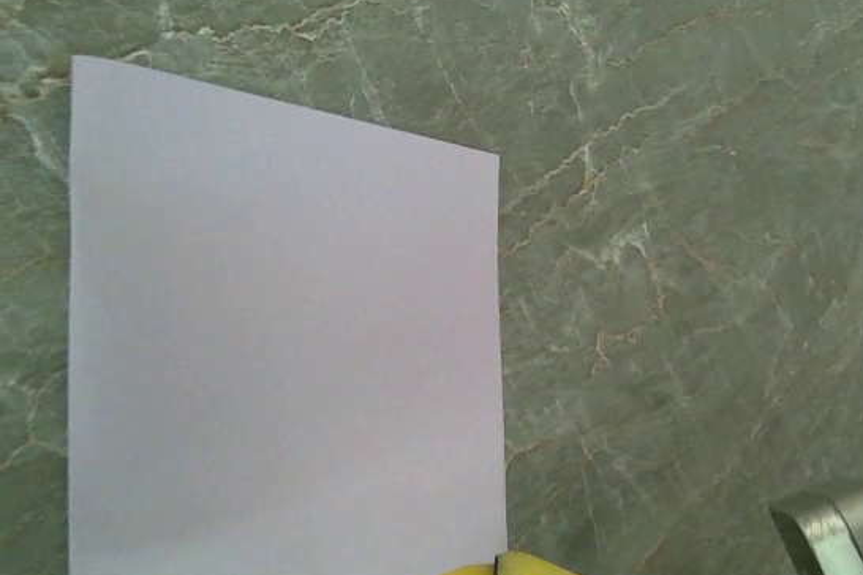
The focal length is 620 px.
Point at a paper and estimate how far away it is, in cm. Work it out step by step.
Position in the image: (286, 381)
Edges: (70, 398), (499, 395)
Span in the image = sqrt((499 - 70)^2 + (398 - 395)^2) = 429 px
True span ≈ 9.6 cm
Depth = focal length * true span / span in the image = 620 * 9.6 / 429 = 13.9 cm
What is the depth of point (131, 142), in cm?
12.2
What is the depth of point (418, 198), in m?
0.16
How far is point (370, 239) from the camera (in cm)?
14.9
